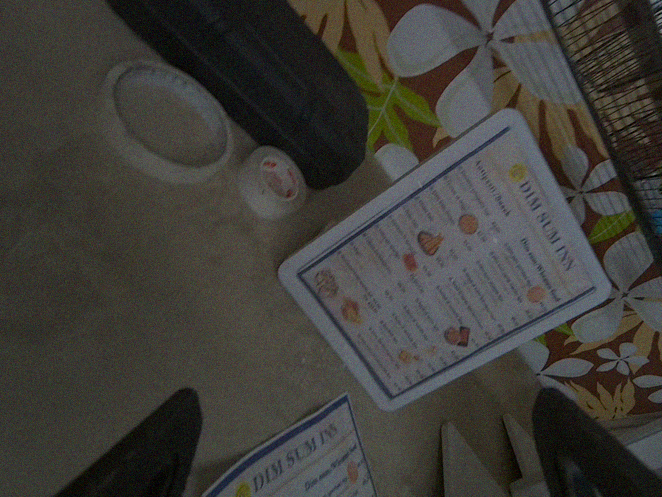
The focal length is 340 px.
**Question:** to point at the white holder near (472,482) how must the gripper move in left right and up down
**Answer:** Right: 0.113 m and down: 0.340 m.

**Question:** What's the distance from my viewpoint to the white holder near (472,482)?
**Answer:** 0.386 m.

